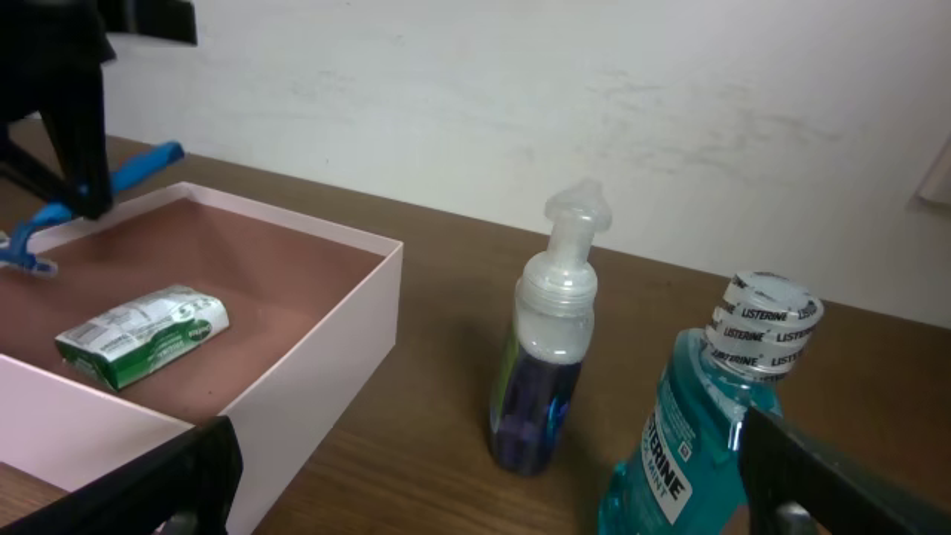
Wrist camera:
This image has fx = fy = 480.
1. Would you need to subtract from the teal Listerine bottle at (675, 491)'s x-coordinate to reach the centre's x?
Yes.
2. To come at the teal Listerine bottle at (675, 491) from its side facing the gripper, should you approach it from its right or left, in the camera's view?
Left.
